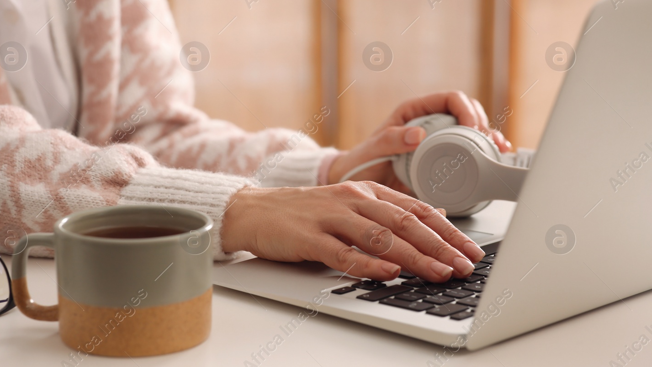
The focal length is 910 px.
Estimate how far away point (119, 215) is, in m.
0.541
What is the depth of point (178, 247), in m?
0.494
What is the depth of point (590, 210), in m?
0.515
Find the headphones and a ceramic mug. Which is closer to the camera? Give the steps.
Headphones: pixel (454, 167), depth: about 74.3 cm
Ceramic mug: pixel (126, 280), depth: about 48.8 cm
Comparison: 48.8 < 74.3
Closer to the camera: ceramic mug
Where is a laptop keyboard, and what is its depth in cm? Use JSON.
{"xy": [428, 292], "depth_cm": 56.0}
